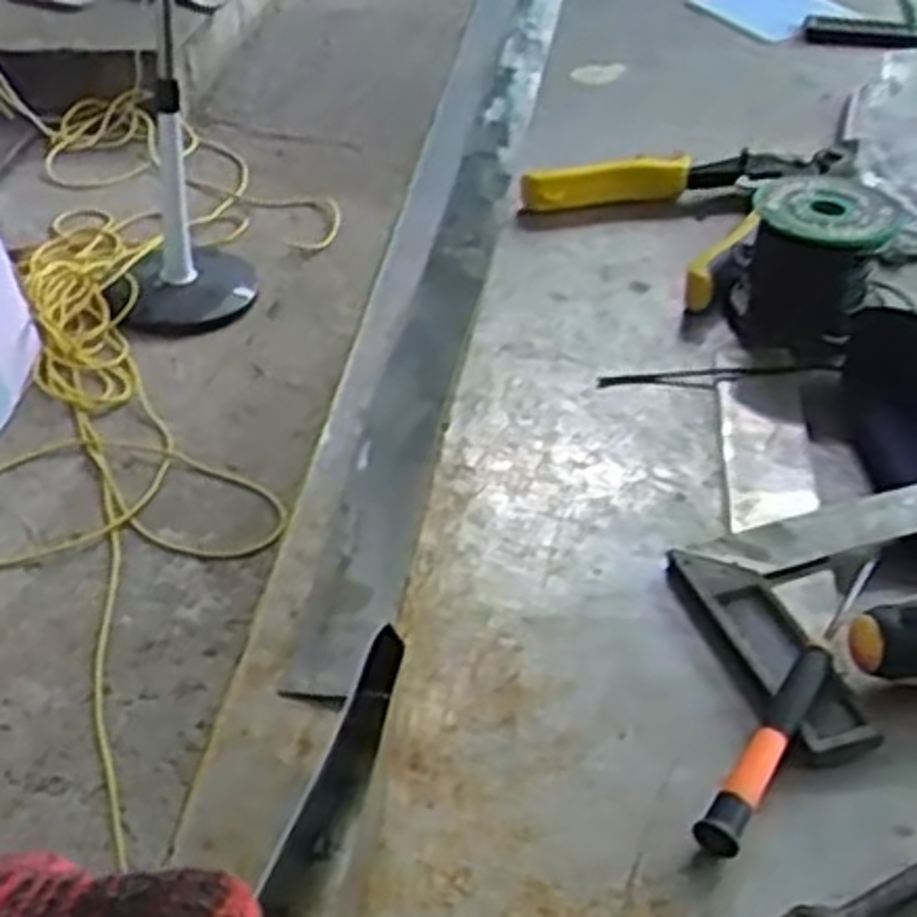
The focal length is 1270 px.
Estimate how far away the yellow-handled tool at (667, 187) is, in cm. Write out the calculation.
Opposite edges: (520, 179), (847, 156)
True size parallel to the image plane ≈ 19.9 cm
Apparent size = √((847 − 520)² + (179 − 156)²) = 328 px
Distance from the camera = focal length × true size ÷ apparent size = 1270 × 19.9 ÷ 328 = 77.1 cm
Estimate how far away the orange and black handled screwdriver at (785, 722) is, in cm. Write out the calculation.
Opposite edges: (871, 554), (714, 857)
True size parallel to the image plane ≈ 12.3 cm
Apparent size = √((871 − 714)² + (857 − 554)²) = 341 px
Distance from the camera = focal length × true size ÷ apparent size = 1270 × 12.3 ÷ 341 = 45.8 cm
